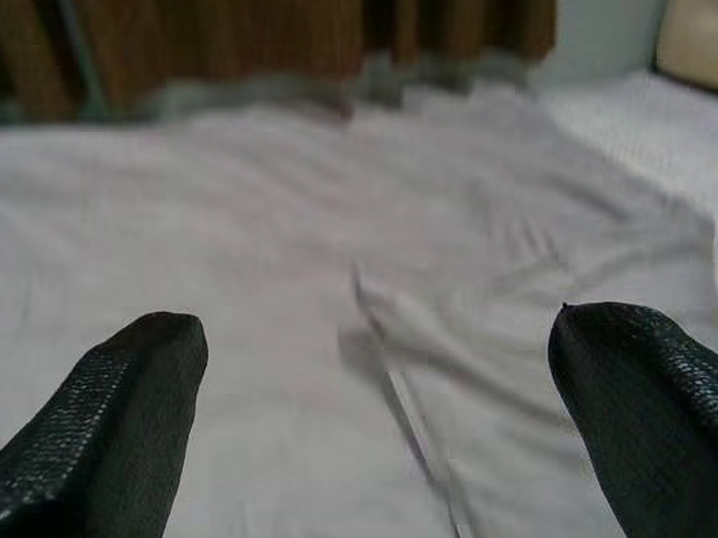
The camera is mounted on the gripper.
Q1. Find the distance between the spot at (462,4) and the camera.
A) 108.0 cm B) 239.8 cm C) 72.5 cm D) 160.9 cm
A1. A) 108.0 cm

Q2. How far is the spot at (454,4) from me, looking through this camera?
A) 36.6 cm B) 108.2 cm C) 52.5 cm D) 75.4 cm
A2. B) 108.2 cm

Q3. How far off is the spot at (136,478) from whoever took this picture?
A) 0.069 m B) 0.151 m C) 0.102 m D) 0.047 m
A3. A) 0.069 m

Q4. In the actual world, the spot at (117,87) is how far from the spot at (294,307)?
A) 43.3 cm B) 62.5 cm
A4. B) 62.5 cm

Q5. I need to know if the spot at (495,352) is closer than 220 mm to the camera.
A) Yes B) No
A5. B) No

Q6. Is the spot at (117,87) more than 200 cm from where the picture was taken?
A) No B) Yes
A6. A) No

